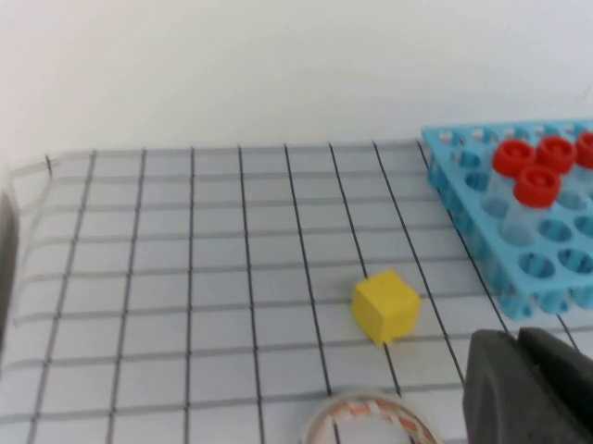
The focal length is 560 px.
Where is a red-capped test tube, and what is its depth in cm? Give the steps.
Position in the image: (536, 190)
Opposite edges: (515, 198), (545, 214)
Apparent span = sqrt((545 - 515)**2 + (214 - 198)**2) = 34 px
Physical span ~ 2.8 cm
Distance from the camera = focal length * physical span / apparent span = 560 * 2.8 / 34 = 46.1 cm
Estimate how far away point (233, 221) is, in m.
0.556
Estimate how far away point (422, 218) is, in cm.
57.4
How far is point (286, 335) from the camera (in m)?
0.453
